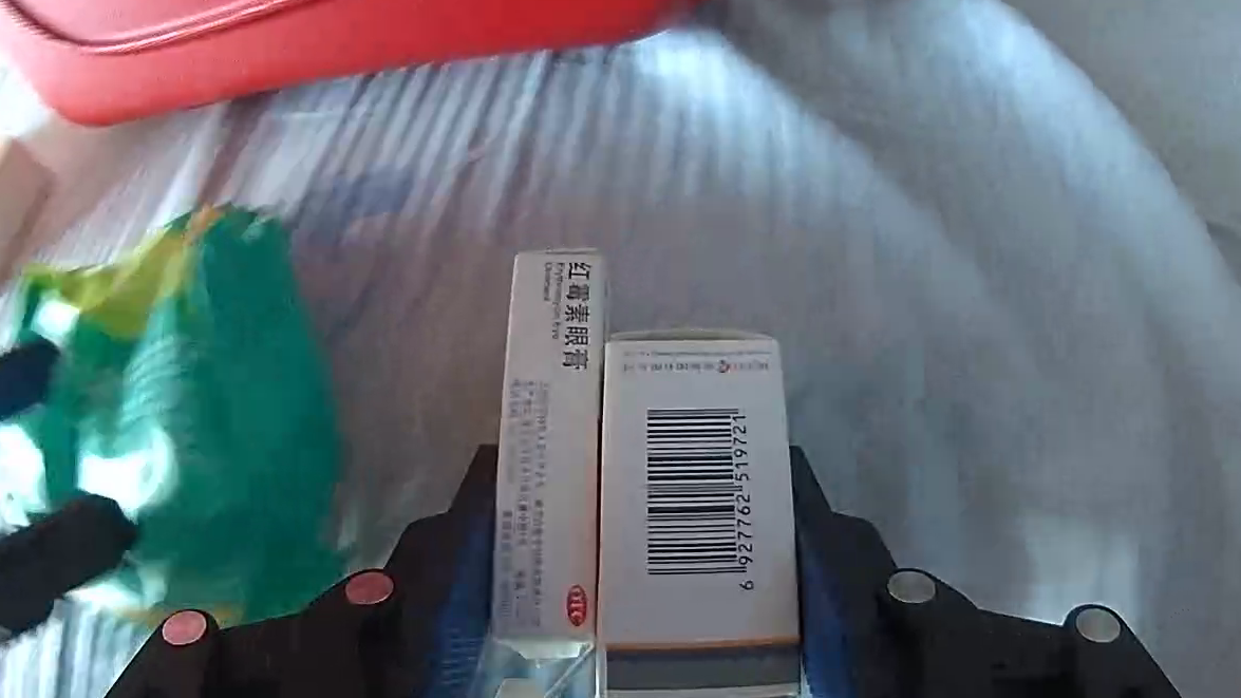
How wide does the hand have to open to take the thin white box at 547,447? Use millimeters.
Looks like 16mm.

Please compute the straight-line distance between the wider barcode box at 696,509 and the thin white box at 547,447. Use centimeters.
roughly 2.6cm

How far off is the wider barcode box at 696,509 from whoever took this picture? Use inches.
3.7in from the camera.

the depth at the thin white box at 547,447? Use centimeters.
Around 10.3cm.

